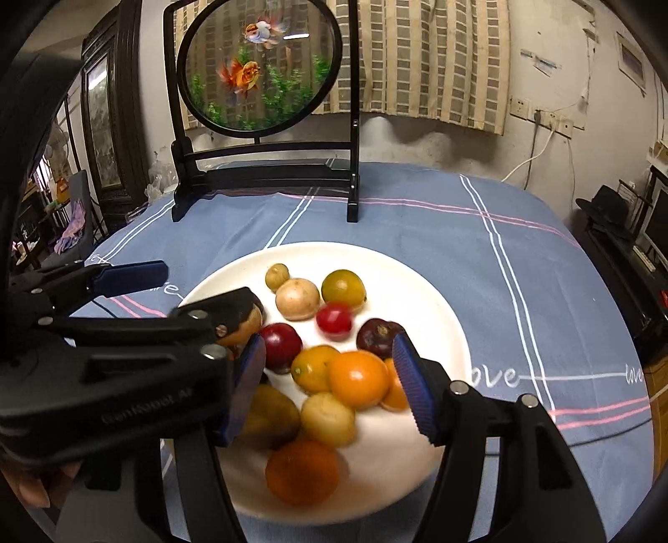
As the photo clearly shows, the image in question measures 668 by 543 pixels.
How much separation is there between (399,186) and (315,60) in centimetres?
27.4

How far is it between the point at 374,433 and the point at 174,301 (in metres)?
0.242

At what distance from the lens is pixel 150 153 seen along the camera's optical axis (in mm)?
1174

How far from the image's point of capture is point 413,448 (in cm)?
13.4

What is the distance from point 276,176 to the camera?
0.430 meters

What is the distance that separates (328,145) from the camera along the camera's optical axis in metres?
0.383

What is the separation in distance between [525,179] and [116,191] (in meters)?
2.181

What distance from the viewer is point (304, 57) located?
290mm

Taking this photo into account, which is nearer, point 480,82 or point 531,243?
point 531,243

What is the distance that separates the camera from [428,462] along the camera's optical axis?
0.377ft

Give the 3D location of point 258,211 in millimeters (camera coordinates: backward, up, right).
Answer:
(-408, 102, -121)

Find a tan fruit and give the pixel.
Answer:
[244, 328]

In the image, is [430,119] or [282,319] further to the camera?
[430,119]

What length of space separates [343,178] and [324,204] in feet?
0.186

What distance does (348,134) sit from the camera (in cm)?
92.7

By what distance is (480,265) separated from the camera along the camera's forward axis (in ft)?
0.910

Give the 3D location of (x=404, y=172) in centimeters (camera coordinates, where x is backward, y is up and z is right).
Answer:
(-50.3, 21.3, 15.7)

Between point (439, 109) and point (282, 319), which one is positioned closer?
point (282, 319)
